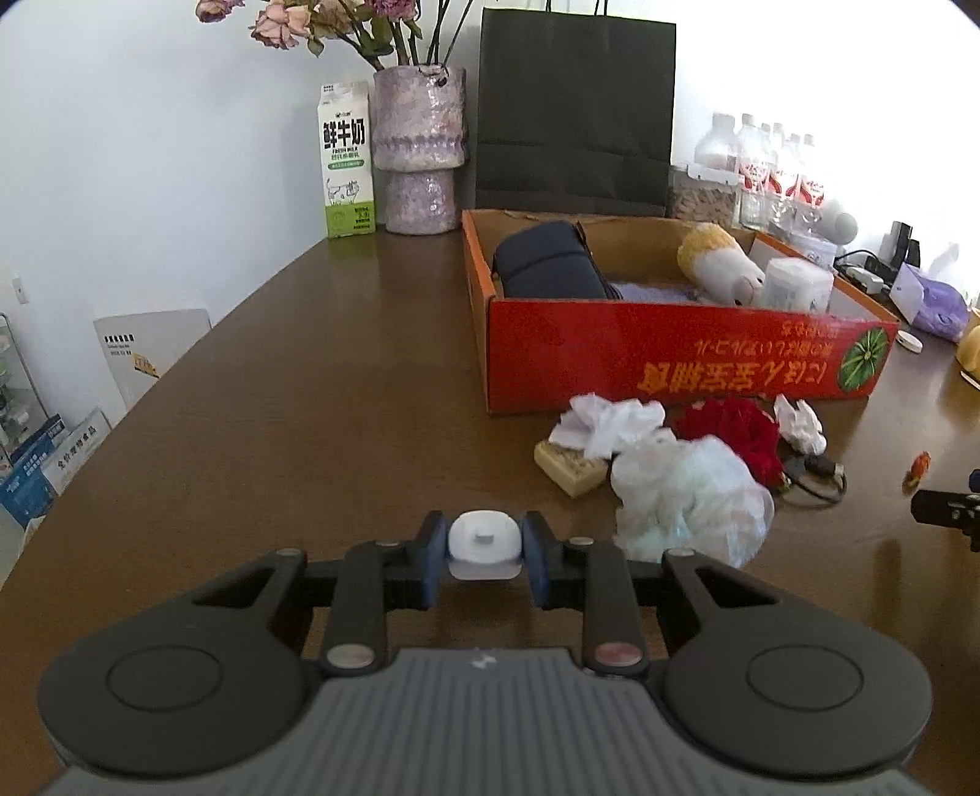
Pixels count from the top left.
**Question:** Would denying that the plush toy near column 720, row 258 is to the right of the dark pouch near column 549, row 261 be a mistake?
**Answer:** Yes

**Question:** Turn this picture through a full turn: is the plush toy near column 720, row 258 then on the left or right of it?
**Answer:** Right

